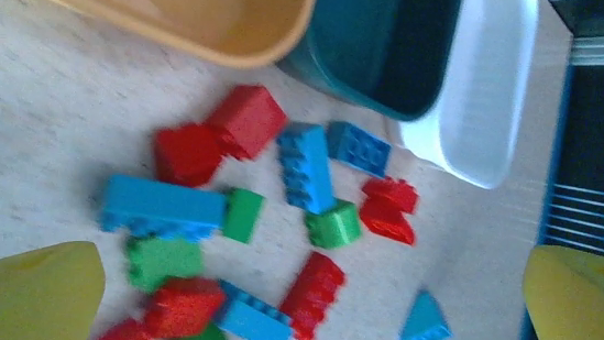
The side-to-side move that centers the gripper on the green brick located at [155, 258] is 9cm to the left.
The camera is separated from the green brick located at [155, 258] by 25cm.
Measured against the claw, the blue brick located at [163, 210] lies left.
The gripper's remaining advance to be level with the blue brick located at [163, 210] is 11cm.
